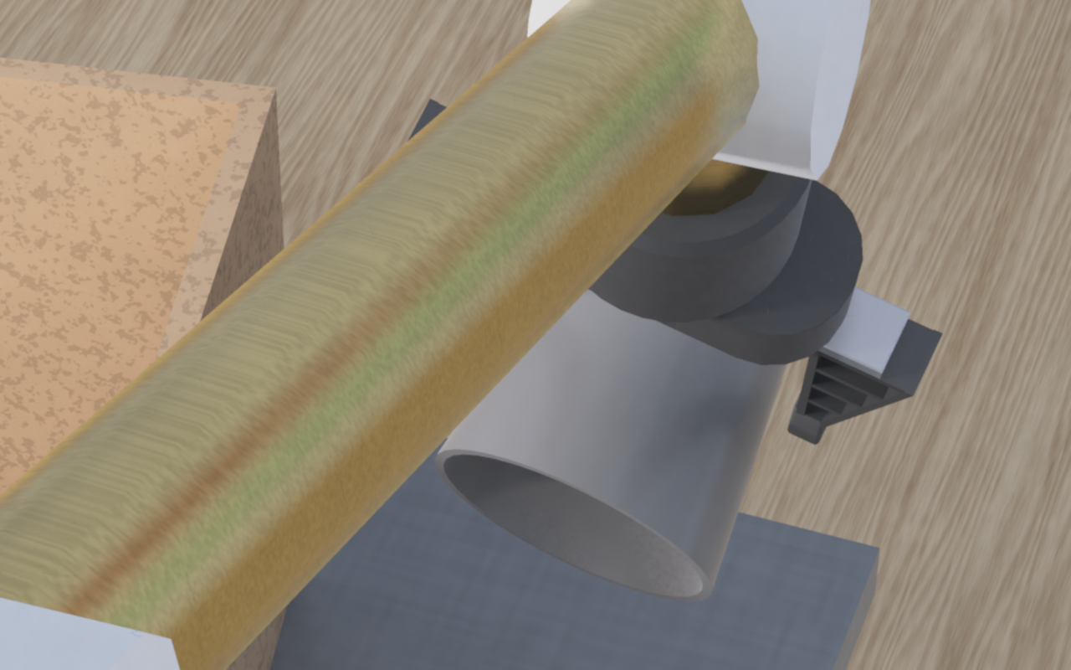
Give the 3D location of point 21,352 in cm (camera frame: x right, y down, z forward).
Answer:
(-17.5, 0.6, 128.4)

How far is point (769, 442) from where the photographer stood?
2.649 m

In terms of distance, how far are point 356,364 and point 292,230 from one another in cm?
214.2

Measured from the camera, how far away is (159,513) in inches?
24.20

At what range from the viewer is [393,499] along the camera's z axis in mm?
1374

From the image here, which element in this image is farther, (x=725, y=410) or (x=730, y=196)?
(x=725, y=410)

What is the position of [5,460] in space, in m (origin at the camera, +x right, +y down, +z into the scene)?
(-0.186, 0.044, 1.323)

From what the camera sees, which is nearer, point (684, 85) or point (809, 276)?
point (684, 85)

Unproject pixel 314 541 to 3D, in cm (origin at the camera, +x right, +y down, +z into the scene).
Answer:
(-3.8, 3.6, 65.0)

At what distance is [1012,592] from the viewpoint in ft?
8.359

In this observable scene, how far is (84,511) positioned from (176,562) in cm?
1.7

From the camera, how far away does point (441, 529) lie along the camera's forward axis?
136.3cm

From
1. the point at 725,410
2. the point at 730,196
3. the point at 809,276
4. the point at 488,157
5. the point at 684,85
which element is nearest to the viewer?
the point at 488,157

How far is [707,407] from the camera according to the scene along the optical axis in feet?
3.603

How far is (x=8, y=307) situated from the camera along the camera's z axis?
1.271m

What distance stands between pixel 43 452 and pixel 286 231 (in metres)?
1.493

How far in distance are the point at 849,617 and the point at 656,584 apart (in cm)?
20.2

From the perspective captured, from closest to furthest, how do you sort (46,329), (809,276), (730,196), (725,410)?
1. (730,196)
2. (809,276)
3. (725,410)
4. (46,329)

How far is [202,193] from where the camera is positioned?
122.1cm

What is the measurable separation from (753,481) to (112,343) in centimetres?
138.2

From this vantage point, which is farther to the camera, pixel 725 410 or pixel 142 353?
pixel 142 353

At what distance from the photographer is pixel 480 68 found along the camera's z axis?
2.946m

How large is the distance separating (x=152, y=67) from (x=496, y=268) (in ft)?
7.383
